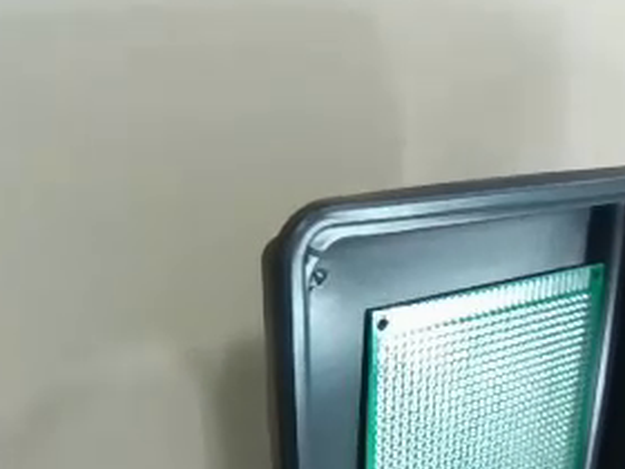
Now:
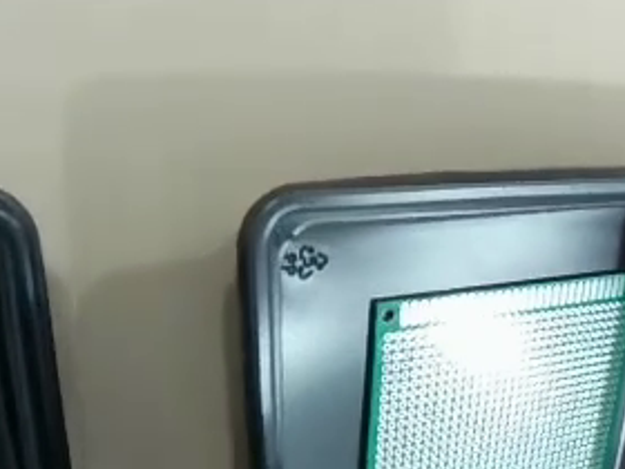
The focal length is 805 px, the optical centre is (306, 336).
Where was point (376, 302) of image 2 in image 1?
moved
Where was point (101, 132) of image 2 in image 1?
out of view
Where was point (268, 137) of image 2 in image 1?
out of view
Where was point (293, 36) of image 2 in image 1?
out of view
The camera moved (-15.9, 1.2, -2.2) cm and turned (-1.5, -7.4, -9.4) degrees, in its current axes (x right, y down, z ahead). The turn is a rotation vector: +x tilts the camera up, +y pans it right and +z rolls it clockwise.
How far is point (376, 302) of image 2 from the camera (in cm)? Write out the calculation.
Same point in image 1: it moved, so can't triangulate
Depth ≈ 17.1 cm
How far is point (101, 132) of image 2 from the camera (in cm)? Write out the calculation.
Same point in image 1: out of view, so can't triangulate
Depth ≈ 14.1 cm
